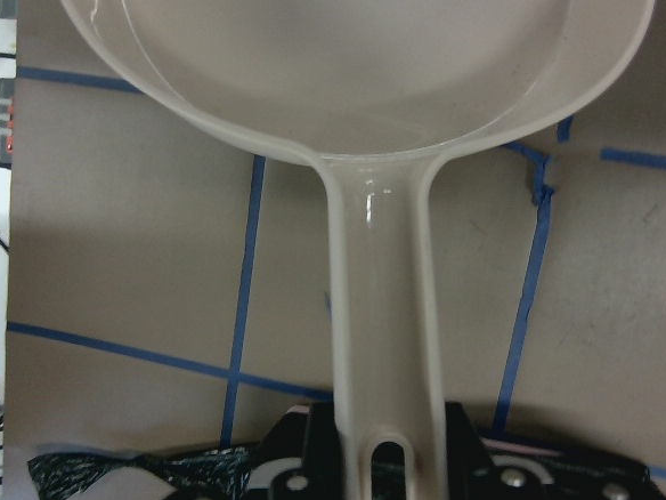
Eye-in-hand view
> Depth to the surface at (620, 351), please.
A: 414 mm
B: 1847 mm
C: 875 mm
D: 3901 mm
A
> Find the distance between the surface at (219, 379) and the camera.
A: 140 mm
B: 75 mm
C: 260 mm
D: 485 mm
D
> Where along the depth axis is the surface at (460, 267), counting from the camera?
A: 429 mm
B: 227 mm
A
